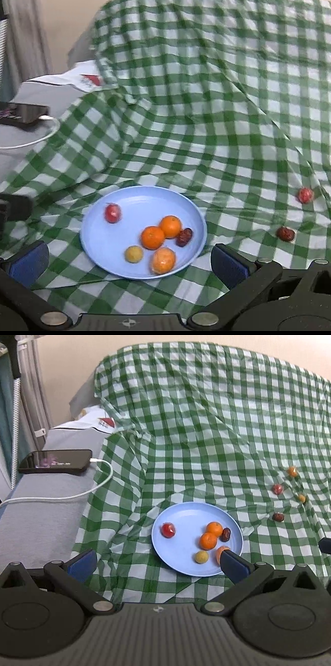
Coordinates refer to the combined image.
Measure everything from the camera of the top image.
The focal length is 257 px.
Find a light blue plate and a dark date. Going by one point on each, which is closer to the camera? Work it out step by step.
Light blue plate: pixel (132, 195), depth ≈ 47.7 cm
Dark date: pixel (285, 233), depth ≈ 37.2 cm
Comparison: 37.2 < 47.7
Closer: dark date
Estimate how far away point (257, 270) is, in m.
0.087
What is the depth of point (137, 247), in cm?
37.3
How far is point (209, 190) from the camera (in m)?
0.498
